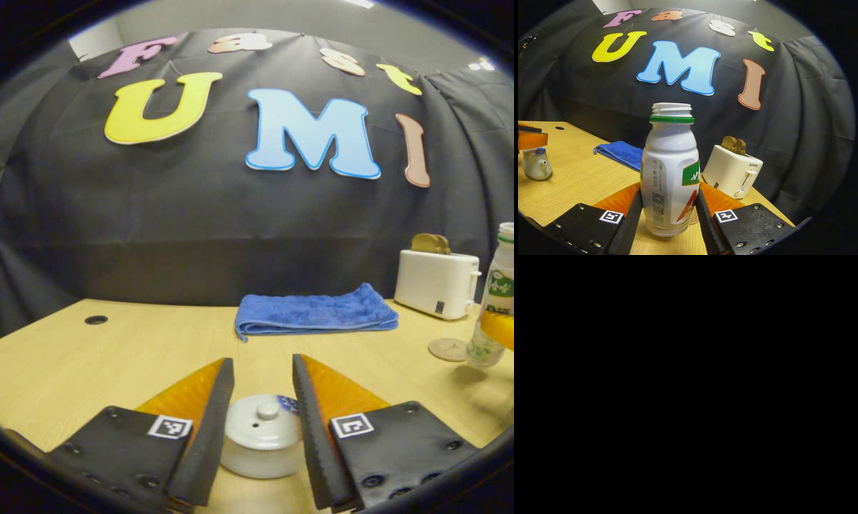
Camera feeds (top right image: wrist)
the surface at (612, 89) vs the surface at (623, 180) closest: The surface at (623, 180)
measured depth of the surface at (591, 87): 47 centimetres
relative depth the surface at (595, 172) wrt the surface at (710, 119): -27 centimetres
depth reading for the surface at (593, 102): 48 centimetres
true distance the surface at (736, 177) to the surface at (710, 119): 29 centimetres
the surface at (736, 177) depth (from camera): 31 centimetres
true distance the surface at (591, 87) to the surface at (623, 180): 55 centimetres
